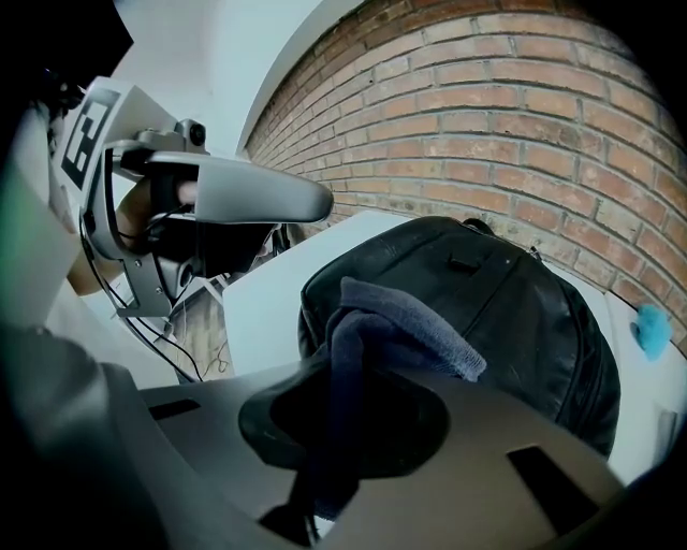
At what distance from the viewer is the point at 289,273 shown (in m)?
0.39

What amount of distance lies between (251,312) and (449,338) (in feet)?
1.17

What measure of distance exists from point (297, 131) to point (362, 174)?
20.08 inches

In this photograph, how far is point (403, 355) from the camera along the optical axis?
0.311ft

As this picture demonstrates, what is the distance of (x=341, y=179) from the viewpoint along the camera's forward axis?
2.154 ft

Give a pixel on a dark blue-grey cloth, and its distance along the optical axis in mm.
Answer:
(397, 323), 101 mm

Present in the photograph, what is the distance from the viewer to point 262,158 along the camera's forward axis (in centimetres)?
124.1

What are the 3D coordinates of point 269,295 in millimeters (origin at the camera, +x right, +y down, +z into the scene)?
(-175, 45, 345)

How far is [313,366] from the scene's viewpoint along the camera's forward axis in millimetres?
88

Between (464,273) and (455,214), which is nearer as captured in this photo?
(464,273)

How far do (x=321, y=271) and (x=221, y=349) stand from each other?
179.3cm

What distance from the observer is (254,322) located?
0.29 m

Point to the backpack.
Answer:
(526, 313)

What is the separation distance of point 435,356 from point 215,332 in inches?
84.95

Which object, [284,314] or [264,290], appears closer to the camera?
[284,314]

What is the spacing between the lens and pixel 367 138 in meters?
0.44

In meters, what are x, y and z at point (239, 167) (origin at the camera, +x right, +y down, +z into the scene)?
(-0.049, -0.050, 0.057)

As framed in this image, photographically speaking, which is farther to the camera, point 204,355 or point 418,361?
point 204,355

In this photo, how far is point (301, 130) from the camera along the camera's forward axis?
2.125ft
